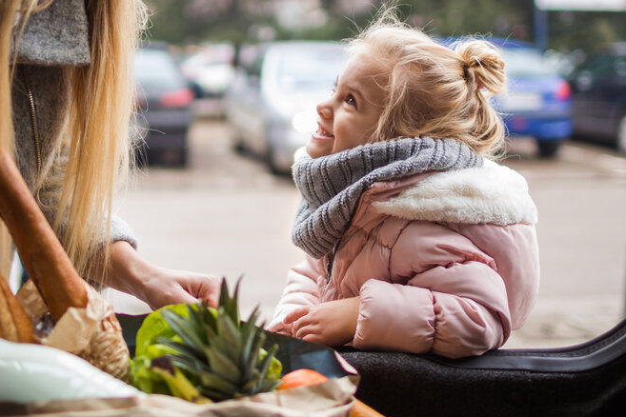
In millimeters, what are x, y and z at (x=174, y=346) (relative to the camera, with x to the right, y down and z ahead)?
(-156, 155, 911)

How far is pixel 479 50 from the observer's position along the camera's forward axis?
173 centimetres

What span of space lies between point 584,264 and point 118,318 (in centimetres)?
540

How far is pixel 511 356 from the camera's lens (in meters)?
1.34

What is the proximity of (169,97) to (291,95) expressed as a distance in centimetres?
148

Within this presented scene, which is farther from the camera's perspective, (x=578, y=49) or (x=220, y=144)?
(x=578, y=49)

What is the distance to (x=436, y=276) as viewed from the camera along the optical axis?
145 cm

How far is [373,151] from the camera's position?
156 cm

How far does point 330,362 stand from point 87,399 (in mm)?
330

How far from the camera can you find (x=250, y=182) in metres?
9.22

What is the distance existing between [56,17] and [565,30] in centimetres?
1496

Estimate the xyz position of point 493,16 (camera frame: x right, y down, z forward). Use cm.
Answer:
(329, -353, 1485)

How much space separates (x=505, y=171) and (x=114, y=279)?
0.76 meters

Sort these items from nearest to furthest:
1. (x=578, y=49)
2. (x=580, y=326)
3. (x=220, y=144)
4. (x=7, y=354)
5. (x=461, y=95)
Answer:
(x=7, y=354), (x=461, y=95), (x=580, y=326), (x=220, y=144), (x=578, y=49)

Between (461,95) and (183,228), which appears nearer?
(461,95)

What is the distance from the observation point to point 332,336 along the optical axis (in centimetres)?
144

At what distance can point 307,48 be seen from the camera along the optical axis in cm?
918

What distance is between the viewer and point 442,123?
1662mm

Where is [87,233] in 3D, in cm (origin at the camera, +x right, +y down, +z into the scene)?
(-38, 4, 132)

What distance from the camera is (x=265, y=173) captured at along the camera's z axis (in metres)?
9.83

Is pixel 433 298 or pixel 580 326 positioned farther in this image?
pixel 580 326

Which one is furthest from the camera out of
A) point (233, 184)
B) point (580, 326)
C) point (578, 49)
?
point (578, 49)

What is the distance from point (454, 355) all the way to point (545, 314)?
11.8 feet
